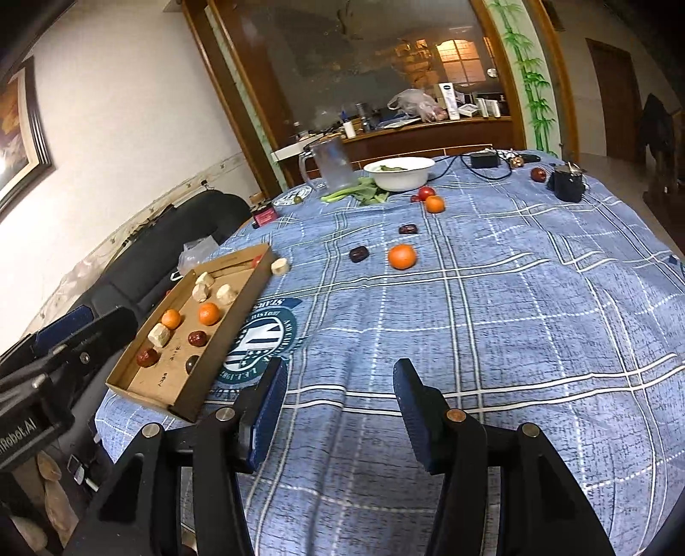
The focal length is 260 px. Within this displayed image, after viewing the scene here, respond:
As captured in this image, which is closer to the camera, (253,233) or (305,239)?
(305,239)

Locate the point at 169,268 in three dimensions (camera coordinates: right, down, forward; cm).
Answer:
(-82.8, -13.0, 109.7)

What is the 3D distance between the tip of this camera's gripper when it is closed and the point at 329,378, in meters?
0.096

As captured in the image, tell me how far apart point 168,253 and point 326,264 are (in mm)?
1117

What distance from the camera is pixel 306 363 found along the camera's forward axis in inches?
9.51

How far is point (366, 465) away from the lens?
0.487 feet

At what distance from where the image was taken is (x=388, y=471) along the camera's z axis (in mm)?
141

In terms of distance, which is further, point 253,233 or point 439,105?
point 439,105

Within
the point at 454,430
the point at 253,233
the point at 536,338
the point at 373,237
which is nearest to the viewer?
the point at 454,430

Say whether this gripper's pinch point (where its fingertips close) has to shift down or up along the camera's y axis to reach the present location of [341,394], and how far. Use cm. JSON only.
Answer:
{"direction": "down", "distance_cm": 4.4}

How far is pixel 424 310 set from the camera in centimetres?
24.8

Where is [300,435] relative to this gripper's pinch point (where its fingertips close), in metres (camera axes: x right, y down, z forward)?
(-0.031, 0.074, 0.055)

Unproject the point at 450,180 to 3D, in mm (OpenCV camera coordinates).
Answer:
(238, -243, 485)

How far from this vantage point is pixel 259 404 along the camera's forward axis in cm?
7.9

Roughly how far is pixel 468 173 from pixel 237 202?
4.400 ft

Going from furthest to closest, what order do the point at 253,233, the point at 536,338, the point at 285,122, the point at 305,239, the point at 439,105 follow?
the point at 285,122, the point at 439,105, the point at 253,233, the point at 305,239, the point at 536,338

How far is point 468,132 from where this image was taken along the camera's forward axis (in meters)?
0.788

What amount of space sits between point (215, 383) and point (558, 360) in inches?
13.18

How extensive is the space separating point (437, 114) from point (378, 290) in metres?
0.946

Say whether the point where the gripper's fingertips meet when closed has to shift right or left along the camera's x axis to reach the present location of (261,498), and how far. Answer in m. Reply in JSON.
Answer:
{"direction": "left", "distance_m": 0.057}

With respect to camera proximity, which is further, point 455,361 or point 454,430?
point 455,361

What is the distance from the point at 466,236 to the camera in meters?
0.313

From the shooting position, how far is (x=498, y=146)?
770 millimetres

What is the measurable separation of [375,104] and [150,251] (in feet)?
4.372

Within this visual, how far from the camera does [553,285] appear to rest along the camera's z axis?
200 mm

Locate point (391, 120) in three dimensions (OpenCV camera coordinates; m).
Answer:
(0.249, -0.818, 1.019)

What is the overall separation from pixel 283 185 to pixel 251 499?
1780 mm
